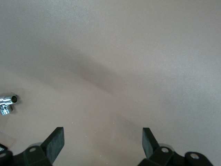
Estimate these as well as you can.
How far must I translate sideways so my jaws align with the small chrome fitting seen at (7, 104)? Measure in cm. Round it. left 20 cm
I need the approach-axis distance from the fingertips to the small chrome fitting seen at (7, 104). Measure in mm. about 102 mm
